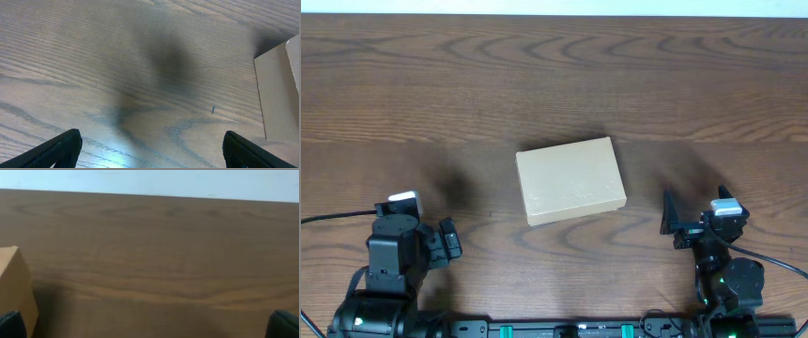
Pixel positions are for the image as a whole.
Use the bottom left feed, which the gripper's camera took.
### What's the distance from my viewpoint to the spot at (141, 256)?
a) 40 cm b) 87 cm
a)

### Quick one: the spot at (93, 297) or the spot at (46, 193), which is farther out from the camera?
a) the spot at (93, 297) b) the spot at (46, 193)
b)

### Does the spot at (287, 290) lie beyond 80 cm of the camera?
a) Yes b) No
b)

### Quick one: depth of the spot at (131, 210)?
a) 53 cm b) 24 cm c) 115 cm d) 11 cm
a)

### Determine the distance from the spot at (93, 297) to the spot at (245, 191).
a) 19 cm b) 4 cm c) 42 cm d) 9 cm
c)

